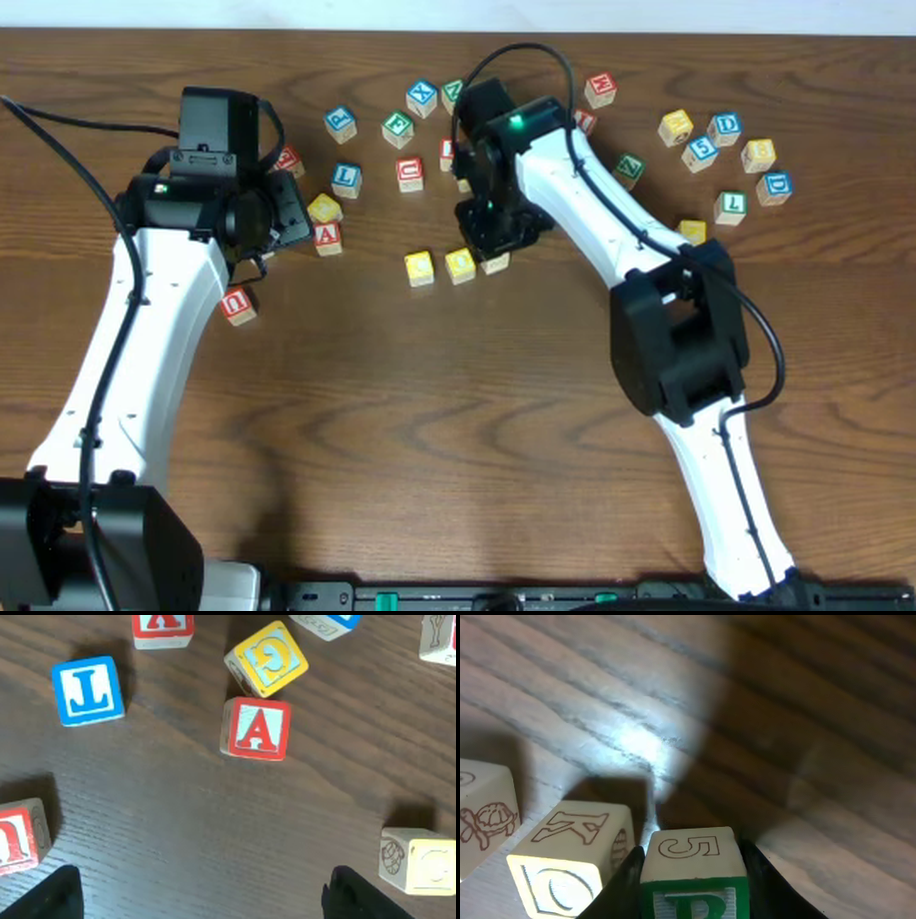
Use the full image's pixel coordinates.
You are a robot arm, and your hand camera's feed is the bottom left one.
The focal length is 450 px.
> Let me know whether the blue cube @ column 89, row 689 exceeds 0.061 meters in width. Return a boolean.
false
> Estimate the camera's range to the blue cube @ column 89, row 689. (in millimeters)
217 millimeters
